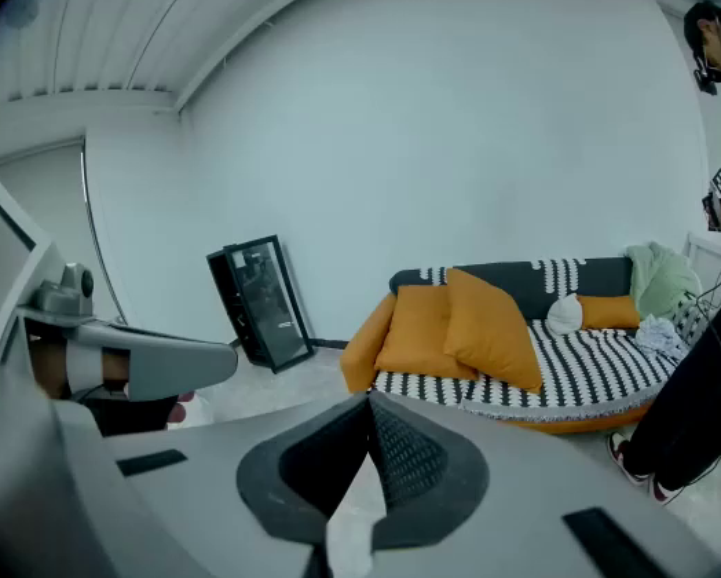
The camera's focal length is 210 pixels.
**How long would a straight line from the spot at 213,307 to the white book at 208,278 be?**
White book not found.

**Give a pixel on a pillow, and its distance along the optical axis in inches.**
491,328, 23.9 inches

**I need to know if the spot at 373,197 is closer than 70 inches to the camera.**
Yes.

